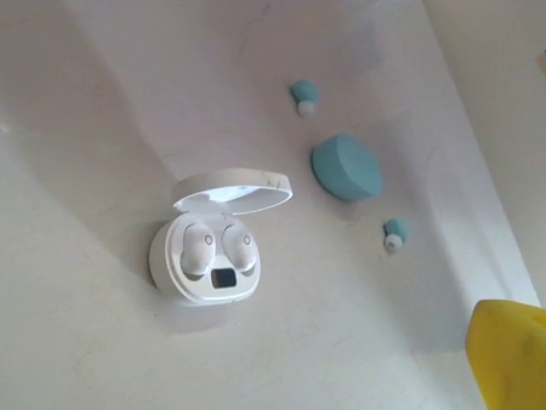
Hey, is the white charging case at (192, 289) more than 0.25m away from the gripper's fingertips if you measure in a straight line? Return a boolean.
false

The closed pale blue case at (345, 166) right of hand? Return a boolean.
true

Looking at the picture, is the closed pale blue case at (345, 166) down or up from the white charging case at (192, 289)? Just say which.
up

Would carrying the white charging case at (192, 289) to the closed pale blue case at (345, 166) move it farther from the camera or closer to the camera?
farther

